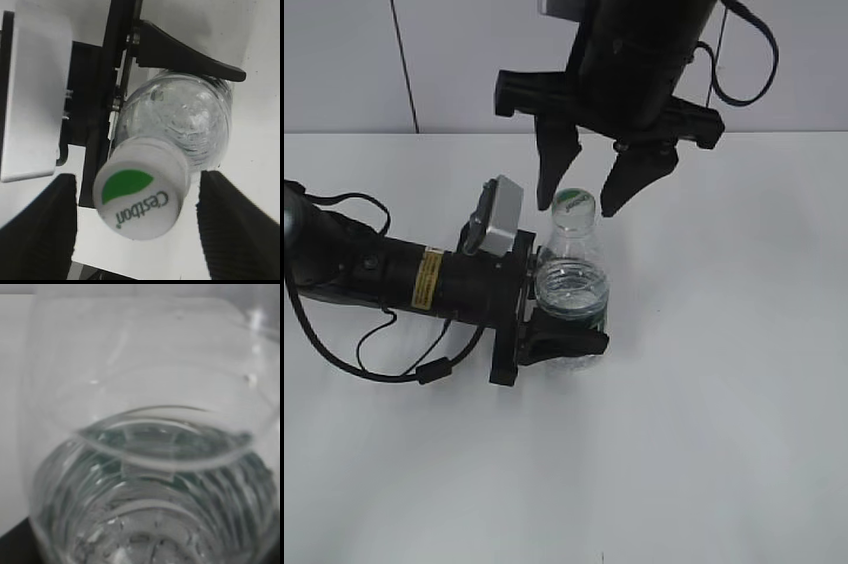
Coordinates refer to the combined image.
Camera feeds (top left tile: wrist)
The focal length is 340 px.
farther of the cap at column 138, row 198 and the spot at column 192, row 205	spot at column 192, row 205
the spot at column 7, row 17 z-depth (inches)	5.3
measured depth of the spot at column 69, row 96 (inches)	7.5
the spot at column 270, row 271 distance from the cap at column 138, row 198 (inches)	2.5
